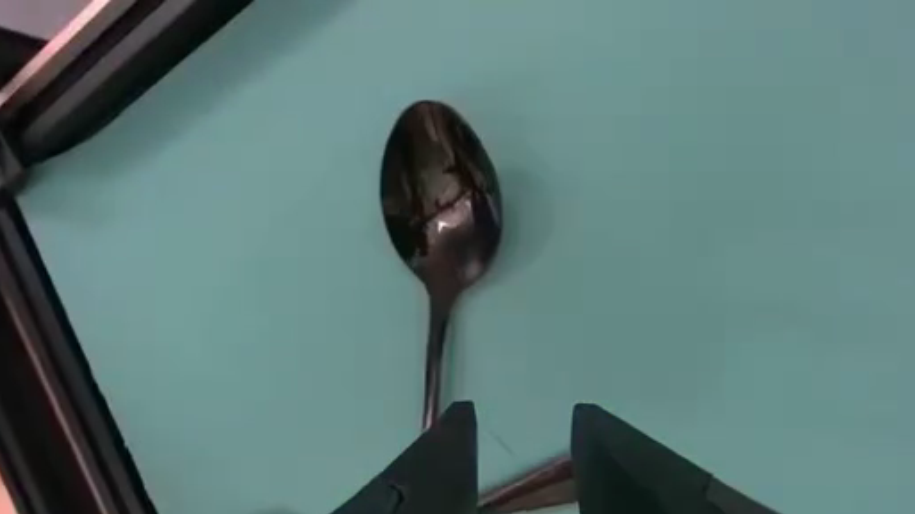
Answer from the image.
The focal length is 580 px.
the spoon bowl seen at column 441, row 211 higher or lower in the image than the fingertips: higher
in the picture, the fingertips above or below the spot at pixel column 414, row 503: above
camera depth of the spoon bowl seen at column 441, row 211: 0.16m
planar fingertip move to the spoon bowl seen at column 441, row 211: 0.02m left; 0.03m up
